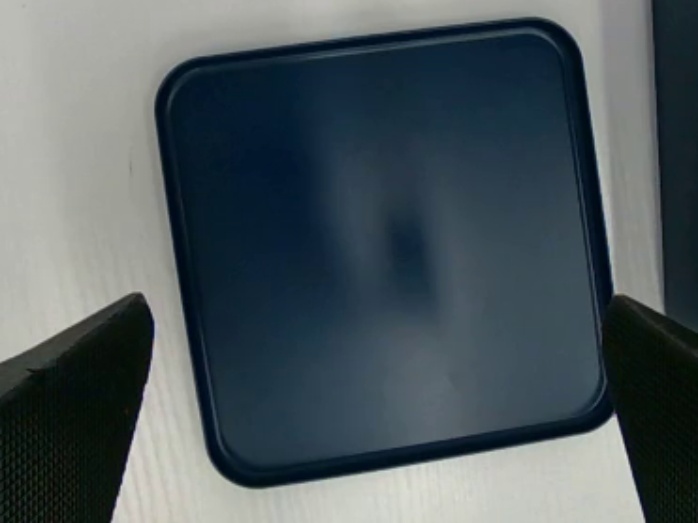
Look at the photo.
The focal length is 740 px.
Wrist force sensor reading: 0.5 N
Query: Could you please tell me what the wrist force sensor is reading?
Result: The wrist force sensor is reading 0.5 N.
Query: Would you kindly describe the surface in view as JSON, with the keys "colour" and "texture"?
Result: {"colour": "white or pale grey", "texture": "faint wood-like grain"}
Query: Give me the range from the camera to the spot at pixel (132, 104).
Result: Approximately 12 inches
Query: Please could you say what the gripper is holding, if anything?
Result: Nothing is being held.
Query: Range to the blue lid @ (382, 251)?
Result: Approximately 13 inches
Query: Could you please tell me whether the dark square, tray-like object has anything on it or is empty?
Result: The dark square, tray-like object is empty.
